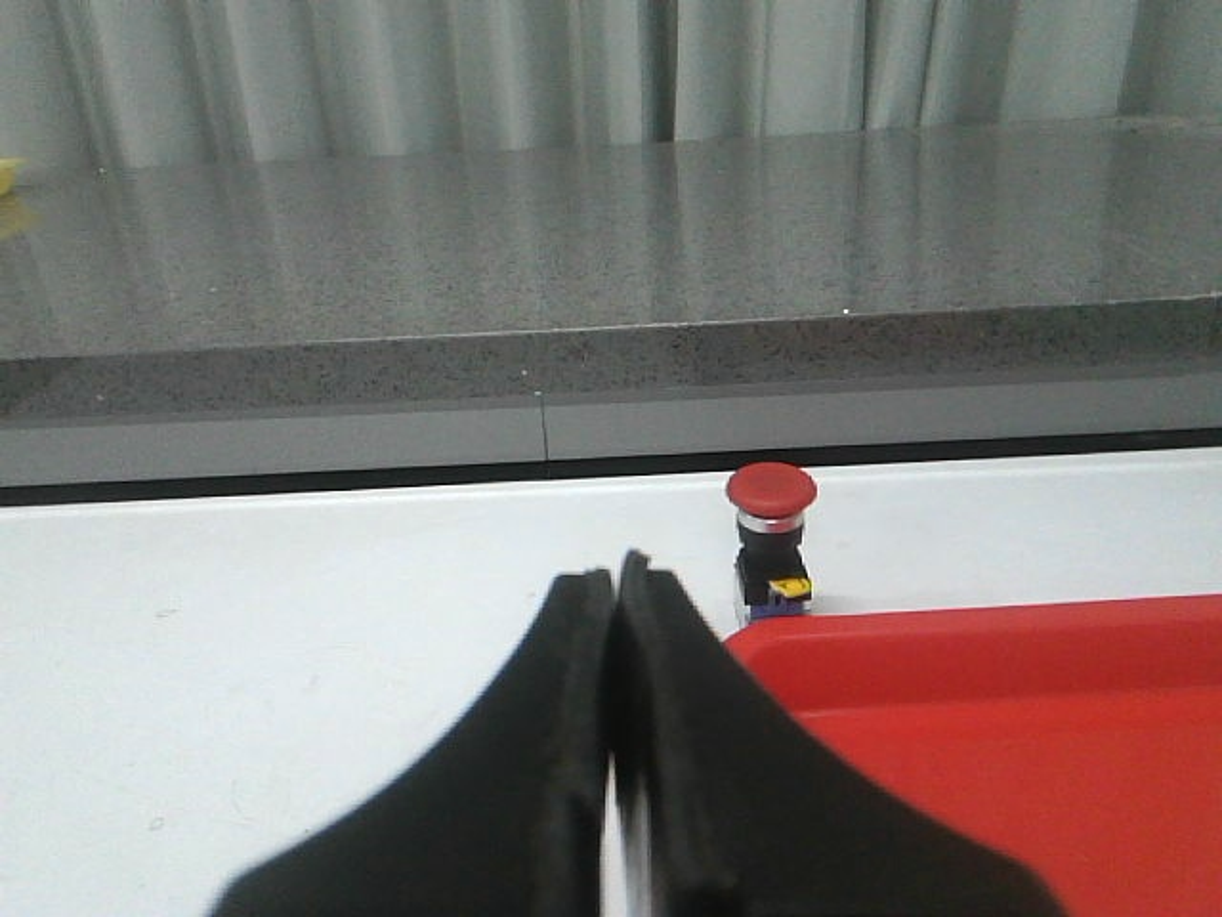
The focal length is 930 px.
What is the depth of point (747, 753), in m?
0.077
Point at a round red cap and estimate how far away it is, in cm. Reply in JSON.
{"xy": [766, 488], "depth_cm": 39.7}
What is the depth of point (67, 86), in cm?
108.8
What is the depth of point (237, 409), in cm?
55.2
